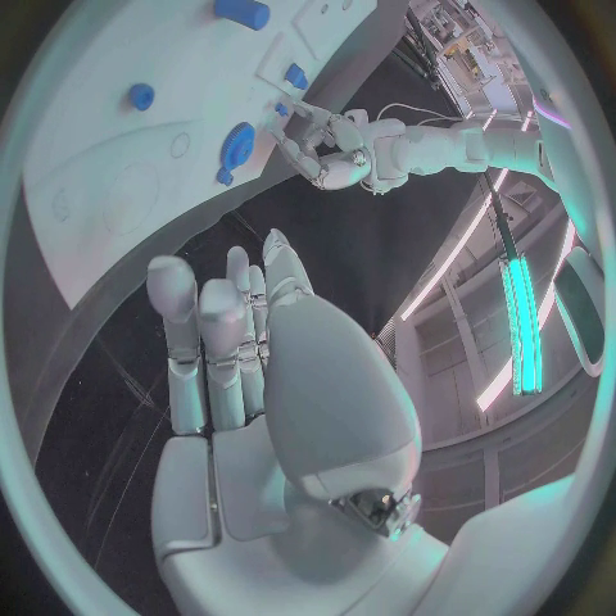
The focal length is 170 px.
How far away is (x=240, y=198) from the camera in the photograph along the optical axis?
0.354 metres

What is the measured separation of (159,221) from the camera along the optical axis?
0.160 meters

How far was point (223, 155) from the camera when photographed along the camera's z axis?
0.606 ft

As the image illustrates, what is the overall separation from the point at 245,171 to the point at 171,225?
17.4 cm

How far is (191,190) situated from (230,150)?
6.6cm

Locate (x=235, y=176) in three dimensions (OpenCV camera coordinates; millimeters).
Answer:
(-120, -190, 268)

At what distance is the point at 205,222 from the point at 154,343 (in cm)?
53.7

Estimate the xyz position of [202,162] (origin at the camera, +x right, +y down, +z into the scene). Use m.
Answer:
(-0.124, -0.144, 0.166)

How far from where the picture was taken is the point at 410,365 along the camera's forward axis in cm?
193.2

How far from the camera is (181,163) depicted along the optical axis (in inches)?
5.41

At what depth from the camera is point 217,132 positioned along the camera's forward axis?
0.497ft

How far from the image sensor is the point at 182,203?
7.21 inches

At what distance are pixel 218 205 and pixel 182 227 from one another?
3.52 inches

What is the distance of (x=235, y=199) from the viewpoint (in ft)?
1.093

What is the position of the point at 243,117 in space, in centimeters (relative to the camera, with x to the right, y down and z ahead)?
(-7.7, -20.0, 16.8)

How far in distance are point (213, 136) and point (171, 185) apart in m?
0.068

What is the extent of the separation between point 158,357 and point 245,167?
0.644m

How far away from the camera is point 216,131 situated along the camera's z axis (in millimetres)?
149
